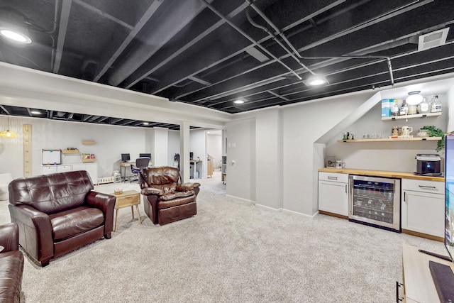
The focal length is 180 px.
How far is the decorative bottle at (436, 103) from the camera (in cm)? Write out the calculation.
Edges: (435, 95), (435, 112)
True span ~ 29.0 cm
Apparent span = 112 - 95 = 17 px
Distance from the camera = focal length * true span / apparent span = 180 * 29.0 / 17 = 307.1 cm
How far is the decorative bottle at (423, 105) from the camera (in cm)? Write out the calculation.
Edges: (423, 97), (423, 113)
True span ~ 27.2 cm
Apparent span = 113 - 97 = 16 px
Distance from the camera = focal length * true span / apparent span = 180 * 27.2 / 16 = 306.0 cm
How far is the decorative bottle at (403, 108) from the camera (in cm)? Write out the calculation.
Edges: (404, 100), (403, 115)
True span ~ 27.0 cm
Apparent span = sqrt((404 - 403)**2 + (115 - 100)**2) = 15 px
Distance from the camera = focal length * true span / apparent span = 180 * 27.0 / 15 = 324.0 cm
